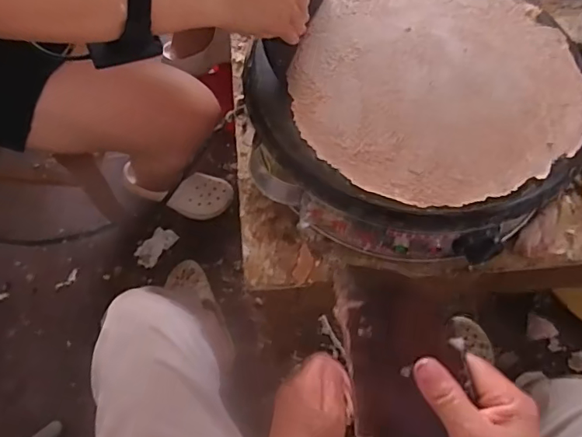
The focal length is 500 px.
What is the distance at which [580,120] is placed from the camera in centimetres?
52.0

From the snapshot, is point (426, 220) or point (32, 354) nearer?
point (426, 220)

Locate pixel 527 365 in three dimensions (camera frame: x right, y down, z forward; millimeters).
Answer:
(444, 275, 988)

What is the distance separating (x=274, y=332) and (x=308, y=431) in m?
0.564

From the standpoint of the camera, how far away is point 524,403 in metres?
0.334

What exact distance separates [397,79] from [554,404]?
0.374m

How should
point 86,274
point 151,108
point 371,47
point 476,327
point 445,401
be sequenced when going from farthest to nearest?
point 86,274 > point 476,327 > point 151,108 > point 371,47 > point 445,401

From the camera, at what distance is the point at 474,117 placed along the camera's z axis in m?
0.518

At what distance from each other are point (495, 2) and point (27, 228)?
3.679 feet

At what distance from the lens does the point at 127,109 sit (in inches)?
27.21

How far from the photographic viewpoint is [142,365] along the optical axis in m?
0.501

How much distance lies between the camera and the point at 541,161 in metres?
0.494

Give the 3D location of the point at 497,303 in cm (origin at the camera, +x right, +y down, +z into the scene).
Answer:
(40.6, 16.5, 102.0)

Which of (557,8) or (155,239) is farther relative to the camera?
(155,239)

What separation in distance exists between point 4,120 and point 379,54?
514 mm

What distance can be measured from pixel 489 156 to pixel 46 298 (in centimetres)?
94.4

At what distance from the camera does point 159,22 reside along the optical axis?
43.8 centimetres

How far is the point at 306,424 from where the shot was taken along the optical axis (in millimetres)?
424

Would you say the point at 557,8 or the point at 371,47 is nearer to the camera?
the point at 371,47

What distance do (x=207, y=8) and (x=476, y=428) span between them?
399 millimetres

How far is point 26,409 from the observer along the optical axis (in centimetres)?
101.0

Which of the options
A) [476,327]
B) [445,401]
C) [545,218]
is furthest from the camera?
[476,327]

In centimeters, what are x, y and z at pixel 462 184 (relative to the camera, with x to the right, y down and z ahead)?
(16.4, -3.3, 48.5)
